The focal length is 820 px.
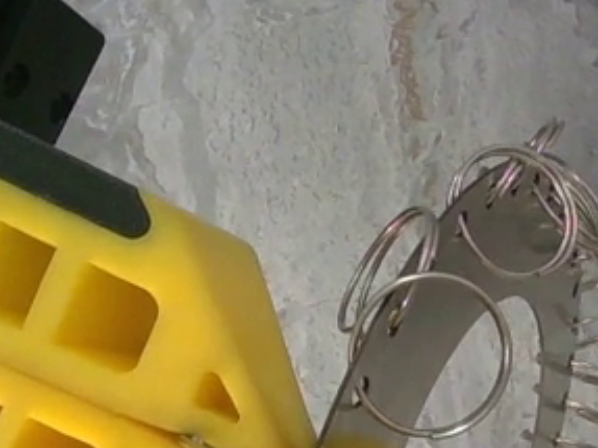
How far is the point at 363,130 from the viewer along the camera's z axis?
1.059 ft

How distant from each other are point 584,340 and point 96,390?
19.6 cm

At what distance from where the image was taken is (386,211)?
1.000ft

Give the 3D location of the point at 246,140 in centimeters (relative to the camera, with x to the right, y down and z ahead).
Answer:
(-2.2, -3.5, 34.6)

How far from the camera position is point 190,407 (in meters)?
0.097

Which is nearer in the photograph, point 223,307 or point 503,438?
point 223,307

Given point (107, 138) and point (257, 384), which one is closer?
point (257, 384)

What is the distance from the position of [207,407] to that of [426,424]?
0.185m

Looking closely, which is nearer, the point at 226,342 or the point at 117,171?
the point at 226,342

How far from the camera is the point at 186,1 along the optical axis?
15.46 inches

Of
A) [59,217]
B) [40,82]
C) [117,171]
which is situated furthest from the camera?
[117,171]

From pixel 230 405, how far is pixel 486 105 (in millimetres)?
227

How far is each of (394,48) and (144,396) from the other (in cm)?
25.8

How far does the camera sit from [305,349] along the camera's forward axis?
300mm

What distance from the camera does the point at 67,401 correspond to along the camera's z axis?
95 millimetres

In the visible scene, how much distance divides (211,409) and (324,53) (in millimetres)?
265

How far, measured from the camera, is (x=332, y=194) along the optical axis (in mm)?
318

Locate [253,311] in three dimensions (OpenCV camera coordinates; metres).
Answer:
(-0.006, 0.012, 0.107)

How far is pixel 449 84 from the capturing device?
0.313 m

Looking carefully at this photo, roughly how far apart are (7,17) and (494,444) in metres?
0.194

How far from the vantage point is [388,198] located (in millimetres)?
307

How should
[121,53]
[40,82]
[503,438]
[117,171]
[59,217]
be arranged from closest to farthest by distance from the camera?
[59,217] < [40,82] < [503,438] < [117,171] < [121,53]

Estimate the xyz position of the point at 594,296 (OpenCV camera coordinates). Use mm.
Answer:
(97, 24, 261)
